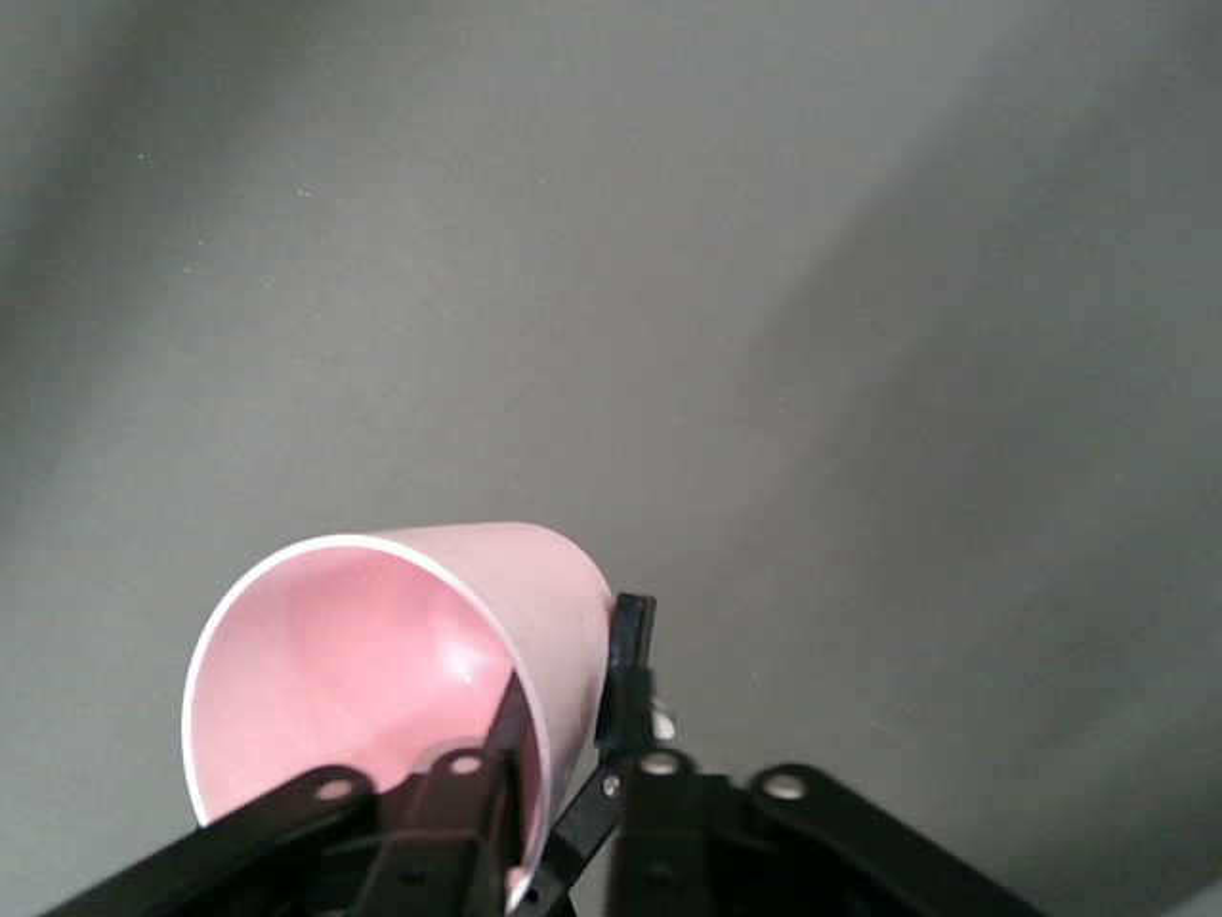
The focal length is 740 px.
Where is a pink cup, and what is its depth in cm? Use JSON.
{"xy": [363, 650], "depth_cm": 19.5}
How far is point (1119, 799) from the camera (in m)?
0.619
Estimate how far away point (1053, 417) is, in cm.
51.7
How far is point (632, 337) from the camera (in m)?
0.514
